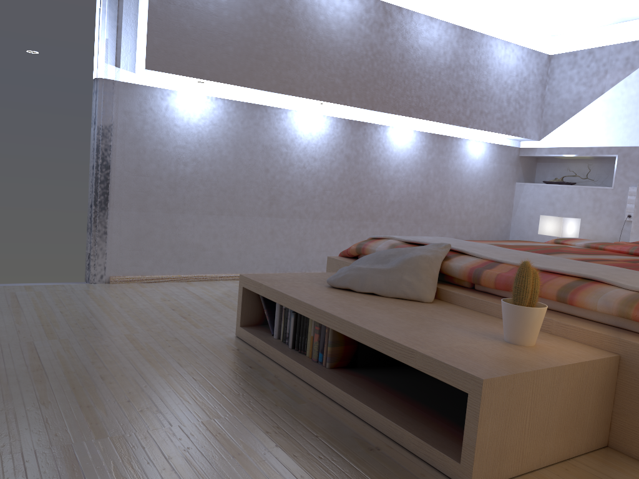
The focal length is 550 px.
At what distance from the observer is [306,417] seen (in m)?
1.82

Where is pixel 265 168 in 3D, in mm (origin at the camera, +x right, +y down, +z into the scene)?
(-405, -536, 4153)

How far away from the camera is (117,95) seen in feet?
11.6

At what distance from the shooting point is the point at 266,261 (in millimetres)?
4259

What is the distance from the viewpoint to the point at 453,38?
470 centimetres

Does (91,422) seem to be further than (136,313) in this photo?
No

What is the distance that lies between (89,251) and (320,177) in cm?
181

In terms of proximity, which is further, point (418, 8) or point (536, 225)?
point (536, 225)

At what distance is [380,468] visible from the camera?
60.3 inches

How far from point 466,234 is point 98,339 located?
12.6 feet

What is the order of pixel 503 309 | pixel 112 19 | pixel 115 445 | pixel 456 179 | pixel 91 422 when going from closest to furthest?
pixel 115 445
pixel 91 422
pixel 503 309
pixel 112 19
pixel 456 179

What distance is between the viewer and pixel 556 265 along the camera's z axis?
2.34 meters

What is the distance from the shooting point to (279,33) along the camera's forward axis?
12.6ft

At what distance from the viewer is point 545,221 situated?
4812 millimetres

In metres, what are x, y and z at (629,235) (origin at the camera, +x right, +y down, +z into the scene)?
(2.65, -0.03, 4.73)

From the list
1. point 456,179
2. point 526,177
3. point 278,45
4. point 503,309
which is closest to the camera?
point 503,309

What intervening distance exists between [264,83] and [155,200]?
3.58 feet

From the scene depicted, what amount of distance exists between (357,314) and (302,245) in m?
2.42

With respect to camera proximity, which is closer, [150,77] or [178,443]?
[178,443]

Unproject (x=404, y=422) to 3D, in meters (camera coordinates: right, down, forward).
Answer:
(0.26, 0.57, 1.71)

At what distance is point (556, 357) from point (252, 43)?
2.90 metres

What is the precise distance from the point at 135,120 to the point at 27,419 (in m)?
2.38

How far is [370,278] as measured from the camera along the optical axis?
95.5 inches
